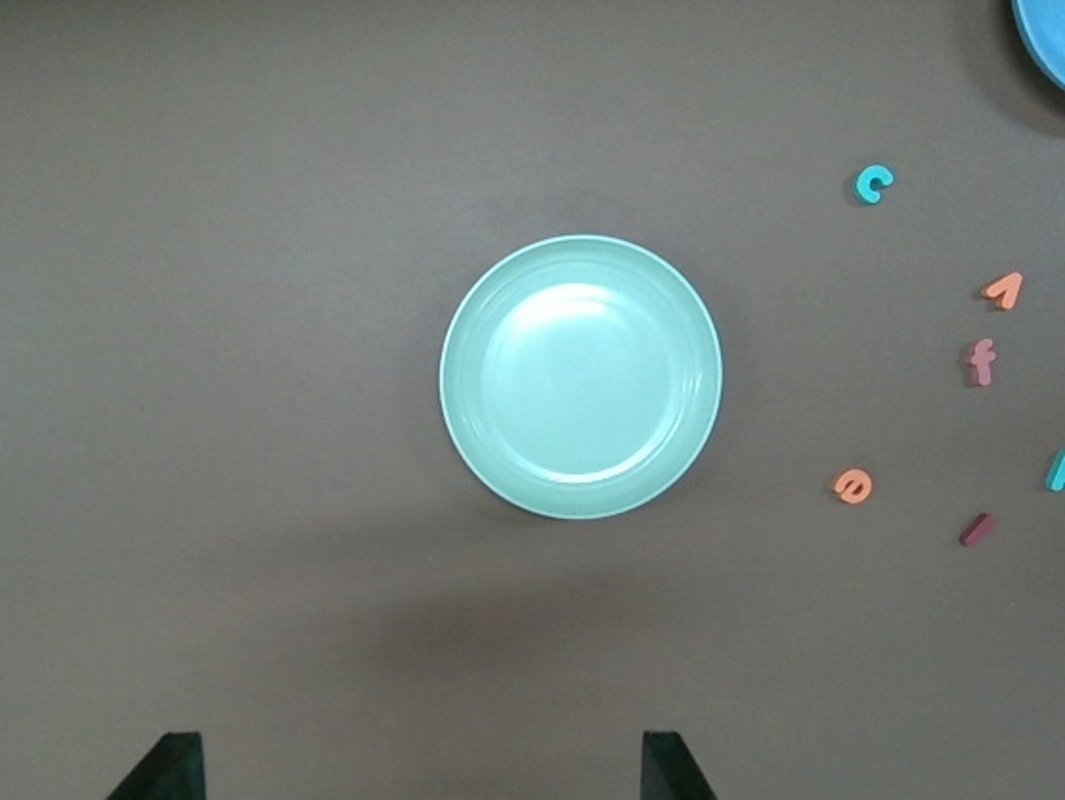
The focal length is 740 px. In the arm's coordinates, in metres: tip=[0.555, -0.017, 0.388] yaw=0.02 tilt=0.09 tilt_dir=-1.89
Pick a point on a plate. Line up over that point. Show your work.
Plate: at (584, 353)
Spot straight below the gripper: (474, 463)
Gap right in the image ≈ 0.080 m
Gap up in the image ≈ 0.075 m
Image right, in the arm's axes = (cos(yaw), sin(yaw)) = (cos(0.02), sin(0.02)) = (1.000, 0.020)
Image up, in the arm's axes = (-sin(yaw), cos(yaw)) = (-0.020, 1.000)
Move = gap right × image right + gap up × image up = 0.080 × (1.000, 0.020) + 0.075 × (-0.020, 1.000) = (0.079, 0.077) m
Goal = tip + move = (0.555, -0.017) + (0.079, 0.077) = (0.634, 0.060) m
Length of the move = √(0.079² + 0.077²) = 0.110 m
Already lined up (within 0.02 m)? 0.110 ≥ 0.02, so no
